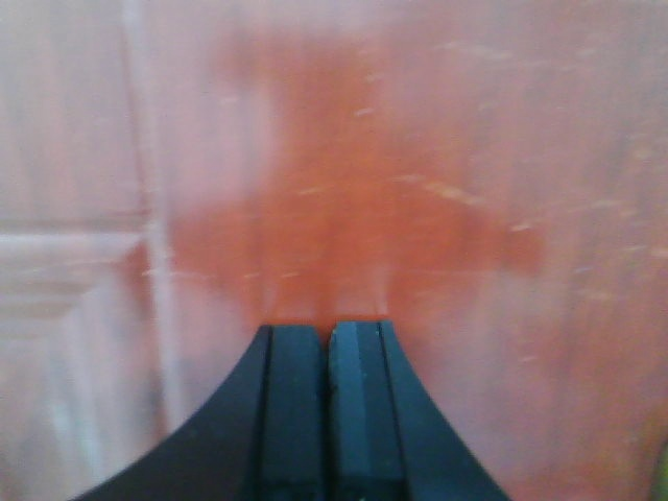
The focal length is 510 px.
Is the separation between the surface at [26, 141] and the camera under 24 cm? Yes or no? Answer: yes
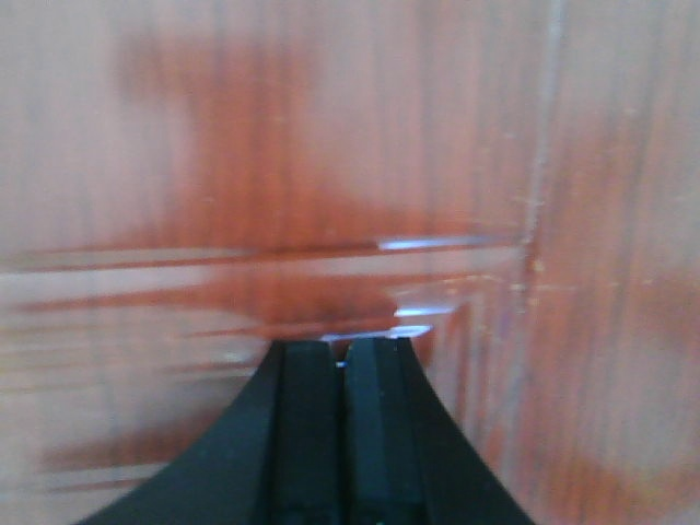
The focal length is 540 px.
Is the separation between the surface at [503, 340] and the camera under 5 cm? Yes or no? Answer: no
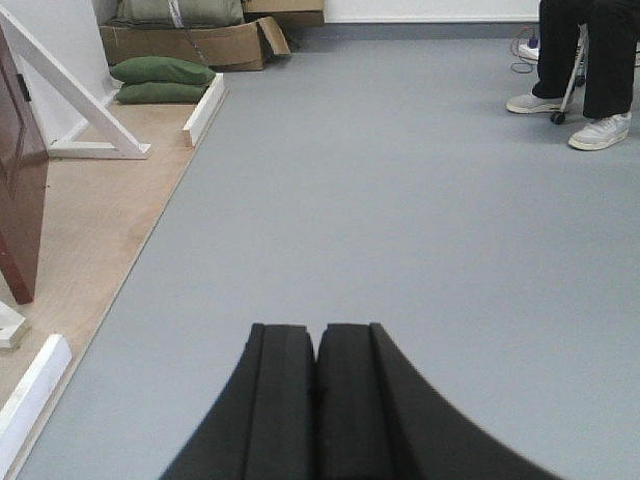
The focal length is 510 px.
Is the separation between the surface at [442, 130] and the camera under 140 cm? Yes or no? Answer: no
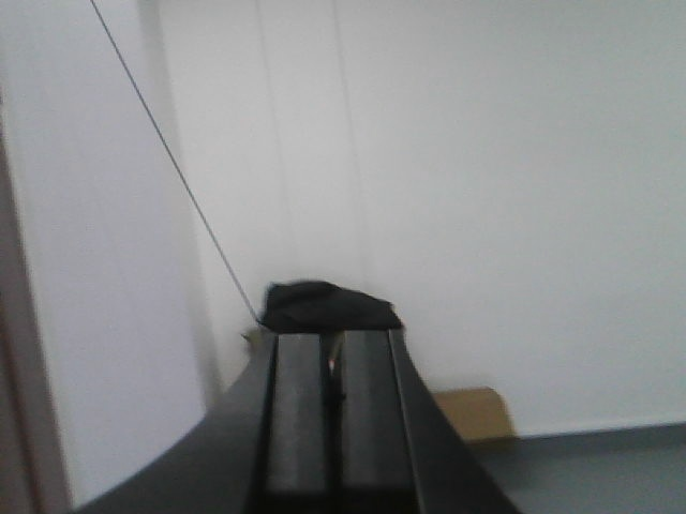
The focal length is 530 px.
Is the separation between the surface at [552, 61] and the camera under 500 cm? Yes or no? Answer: yes
